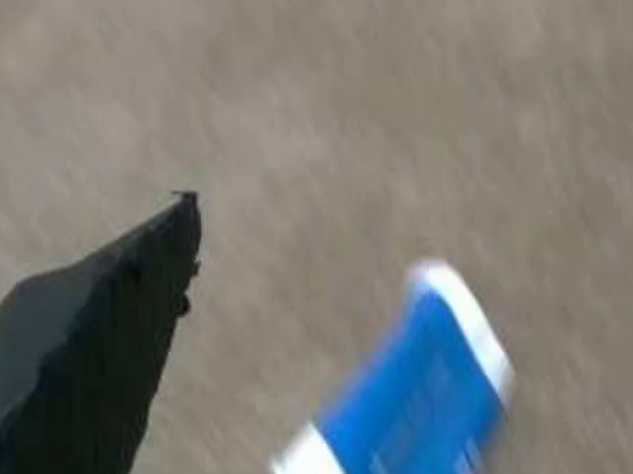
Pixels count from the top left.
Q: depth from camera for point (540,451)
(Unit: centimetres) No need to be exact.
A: From the lens, point (540,451) is about 33 centimetres away.
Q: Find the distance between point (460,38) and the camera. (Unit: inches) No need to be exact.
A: The depth of point (460,38) is 19 inches.
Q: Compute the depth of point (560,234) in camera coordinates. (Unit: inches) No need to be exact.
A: The distance from the camera to point (560,234) is 15 inches.
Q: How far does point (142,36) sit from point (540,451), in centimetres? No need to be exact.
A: As the crow flies, point (540,451) to point (142,36) is 46 centimetres.
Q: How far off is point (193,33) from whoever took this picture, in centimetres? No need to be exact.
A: Measured from the camera, point (193,33) is 61 centimetres away.
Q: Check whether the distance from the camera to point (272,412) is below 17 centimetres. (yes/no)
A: No
